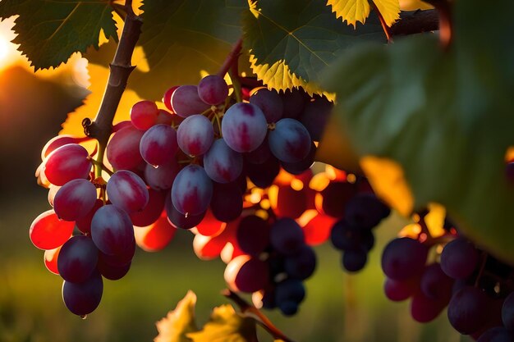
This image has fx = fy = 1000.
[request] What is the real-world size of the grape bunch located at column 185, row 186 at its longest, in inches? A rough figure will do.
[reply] 6 inches
